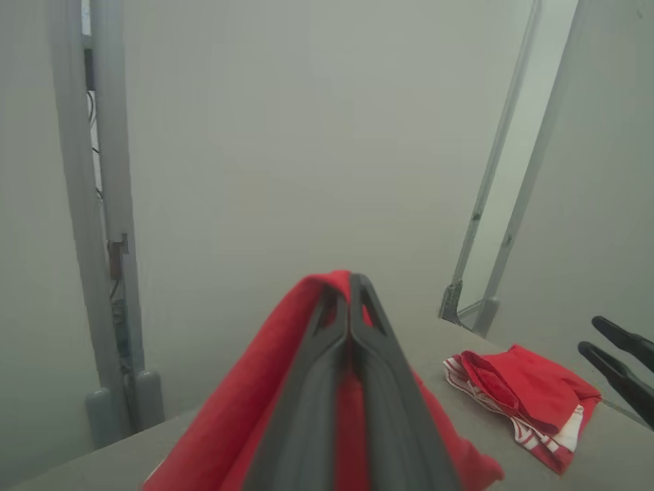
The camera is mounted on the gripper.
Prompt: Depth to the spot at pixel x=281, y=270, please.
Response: Roughly 654 mm

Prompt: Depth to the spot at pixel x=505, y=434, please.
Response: Roughly 400 mm

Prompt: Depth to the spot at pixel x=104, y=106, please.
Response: Roughly 411 mm

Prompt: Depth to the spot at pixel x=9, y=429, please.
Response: Roughly 450 mm

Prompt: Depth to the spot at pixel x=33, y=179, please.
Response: Roughly 387 mm

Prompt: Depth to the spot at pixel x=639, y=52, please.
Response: Roughly 670 mm

